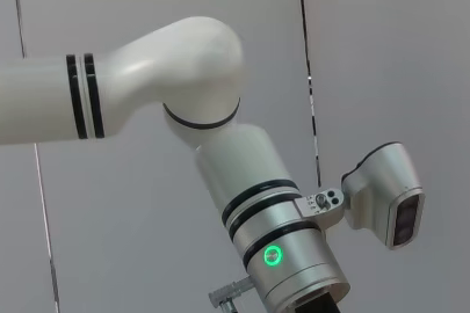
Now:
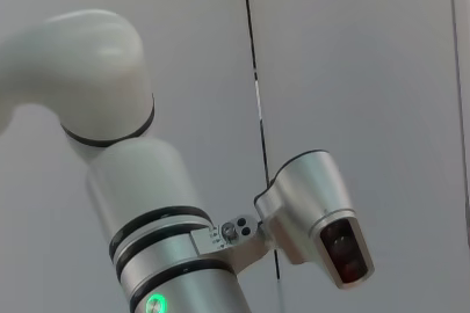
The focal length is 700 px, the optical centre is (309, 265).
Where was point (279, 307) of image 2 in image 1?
out of view
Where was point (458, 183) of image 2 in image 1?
out of view
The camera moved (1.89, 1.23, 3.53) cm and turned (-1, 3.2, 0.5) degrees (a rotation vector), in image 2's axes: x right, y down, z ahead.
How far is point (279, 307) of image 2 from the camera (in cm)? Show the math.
Match in image 1: out of view, so can't triangulate
Depth by eye ≈ 108.1 cm
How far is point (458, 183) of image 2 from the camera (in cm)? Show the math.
Match in image 1: out of view, so can't triangulate
Depth by eye ≈ 73.5 cm
